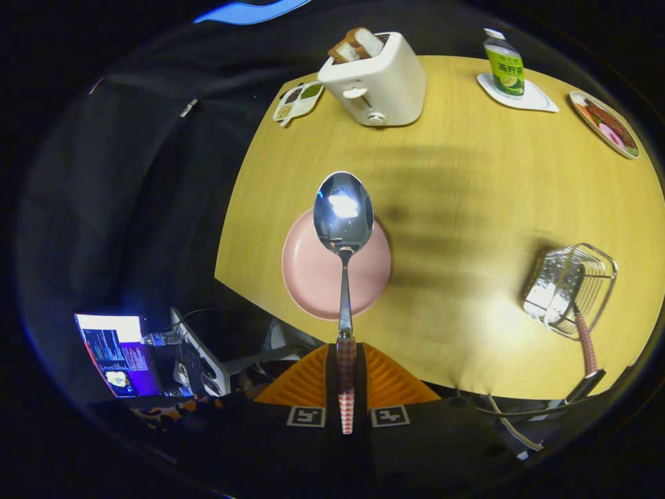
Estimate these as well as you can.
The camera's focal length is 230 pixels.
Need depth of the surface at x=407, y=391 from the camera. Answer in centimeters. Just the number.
7.3
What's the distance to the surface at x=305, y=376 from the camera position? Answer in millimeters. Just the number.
91
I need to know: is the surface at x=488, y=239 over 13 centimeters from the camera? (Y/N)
Y
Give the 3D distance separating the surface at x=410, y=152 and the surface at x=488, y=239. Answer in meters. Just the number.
0.205
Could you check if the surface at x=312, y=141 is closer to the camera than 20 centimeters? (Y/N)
N
